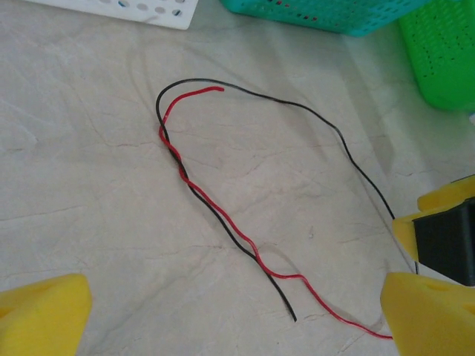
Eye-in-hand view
Tell me, which is farther from the gripper's fingertips: the green basket at (439, 30) or the white basket at (174, 14)?
green basket
Going from the green basket at (439, 30) to the teal basket at (353, 18), what are the camera-frame left/right, up/down and forward/back distances? Report lengths in millimetres. Use signs: + is right and up and forward.
(-105, 5, -15)
